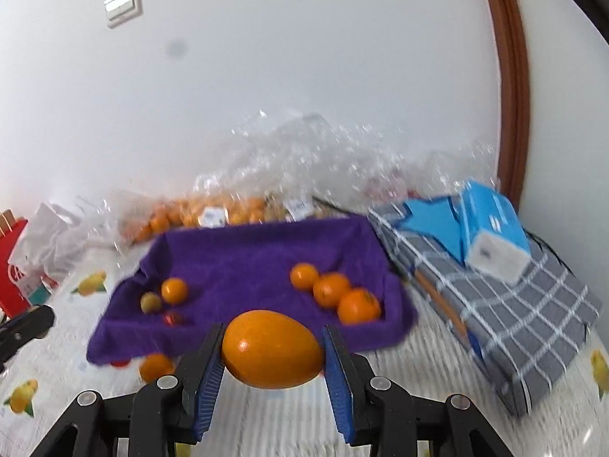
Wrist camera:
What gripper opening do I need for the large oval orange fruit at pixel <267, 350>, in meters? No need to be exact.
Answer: 0.04
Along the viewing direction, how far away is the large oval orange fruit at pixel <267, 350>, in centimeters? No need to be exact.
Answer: 10
